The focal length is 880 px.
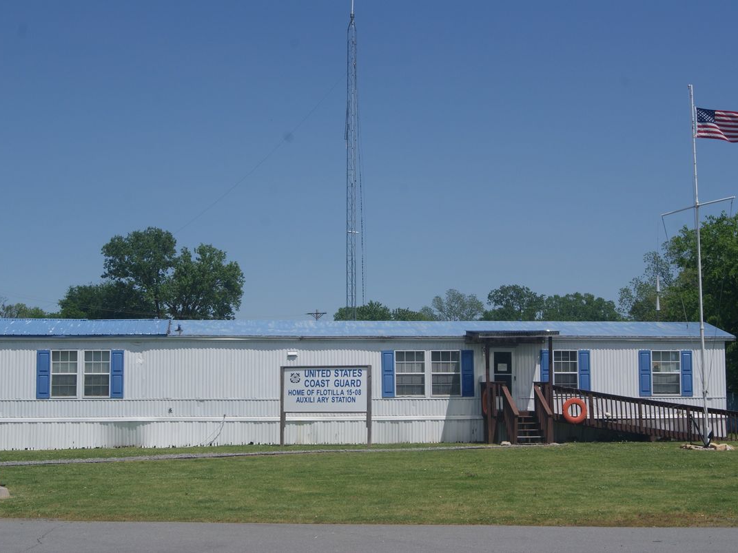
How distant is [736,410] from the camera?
35.2m

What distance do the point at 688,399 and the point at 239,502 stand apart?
17646 millimetres

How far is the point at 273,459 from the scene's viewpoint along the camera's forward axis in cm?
2058

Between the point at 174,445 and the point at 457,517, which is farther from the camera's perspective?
the point at 174,445

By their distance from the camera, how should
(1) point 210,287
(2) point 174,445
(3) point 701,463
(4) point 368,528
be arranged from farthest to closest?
(1) point 210,287 > (2) point 174,445 > (3) point 701,463 > (4) point 368,528

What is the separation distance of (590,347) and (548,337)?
1.93 m

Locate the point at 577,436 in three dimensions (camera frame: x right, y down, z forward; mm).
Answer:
(6242, 4801, 26396)

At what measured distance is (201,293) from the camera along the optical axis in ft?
223

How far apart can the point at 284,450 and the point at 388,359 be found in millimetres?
4717

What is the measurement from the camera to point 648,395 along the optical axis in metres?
26.9

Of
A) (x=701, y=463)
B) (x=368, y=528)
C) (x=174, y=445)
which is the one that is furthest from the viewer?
(x=174, y=445)

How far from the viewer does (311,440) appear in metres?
25.5

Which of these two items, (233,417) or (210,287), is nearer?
(233,417)

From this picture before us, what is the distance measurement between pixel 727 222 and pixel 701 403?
1378 centimetres

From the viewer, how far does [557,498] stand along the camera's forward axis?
13.9 m

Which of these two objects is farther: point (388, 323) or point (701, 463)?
point (388, 323)

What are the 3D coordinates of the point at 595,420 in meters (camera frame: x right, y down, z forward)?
(6.42, 4.08, 25.01)

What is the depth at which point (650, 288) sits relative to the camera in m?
79.5

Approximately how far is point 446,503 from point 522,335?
1255 centimetres

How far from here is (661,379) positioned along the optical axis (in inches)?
1067

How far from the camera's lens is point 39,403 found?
2485cm

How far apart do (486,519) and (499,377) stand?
48.3 feet

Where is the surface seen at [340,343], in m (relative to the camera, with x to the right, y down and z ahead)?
(-0.84, 2.00, 26.07)
